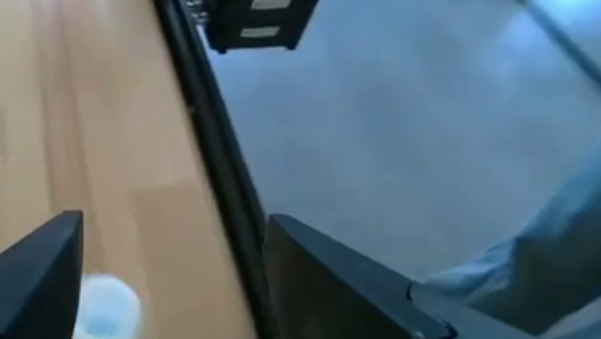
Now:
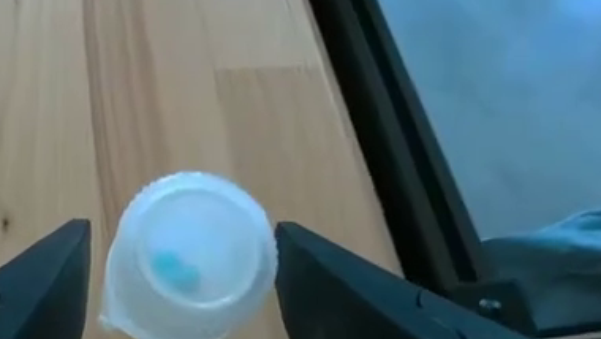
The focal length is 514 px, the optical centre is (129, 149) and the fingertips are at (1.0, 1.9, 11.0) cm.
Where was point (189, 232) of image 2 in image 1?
[104, 307]
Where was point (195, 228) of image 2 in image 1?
[107, 306]
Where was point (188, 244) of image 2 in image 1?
[104, 313]
